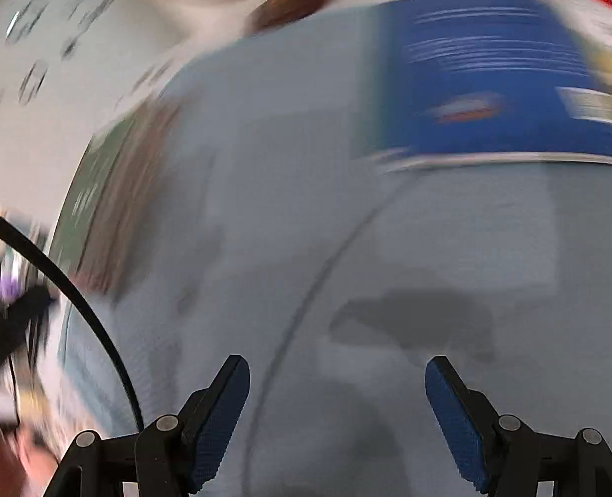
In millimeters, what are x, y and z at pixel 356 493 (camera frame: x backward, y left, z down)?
(-108, -21, 114)

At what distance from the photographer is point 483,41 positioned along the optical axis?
0.155 m

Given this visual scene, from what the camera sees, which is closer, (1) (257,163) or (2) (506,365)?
(2) (506,365)

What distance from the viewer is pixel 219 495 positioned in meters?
0.139

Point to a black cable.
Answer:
(58,278)

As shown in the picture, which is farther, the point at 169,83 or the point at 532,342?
the point at 169,83

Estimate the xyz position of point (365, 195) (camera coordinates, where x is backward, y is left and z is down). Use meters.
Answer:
(-0.162, -0.032, -0.029)

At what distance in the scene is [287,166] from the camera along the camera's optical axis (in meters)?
0.199

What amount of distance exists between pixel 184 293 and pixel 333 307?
115 millimetres

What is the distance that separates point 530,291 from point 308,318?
0.354ft

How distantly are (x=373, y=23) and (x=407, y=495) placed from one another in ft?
1.171

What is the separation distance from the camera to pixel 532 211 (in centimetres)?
11.7

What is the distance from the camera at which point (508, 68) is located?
139mm

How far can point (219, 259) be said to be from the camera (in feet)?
0.647

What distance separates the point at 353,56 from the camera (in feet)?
0.718

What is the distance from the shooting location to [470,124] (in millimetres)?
141

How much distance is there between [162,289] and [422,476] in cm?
21.4

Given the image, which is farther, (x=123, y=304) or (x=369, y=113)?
(x=123, y=304)

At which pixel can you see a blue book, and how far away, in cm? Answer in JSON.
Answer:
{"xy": [496, 79], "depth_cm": 14.1}
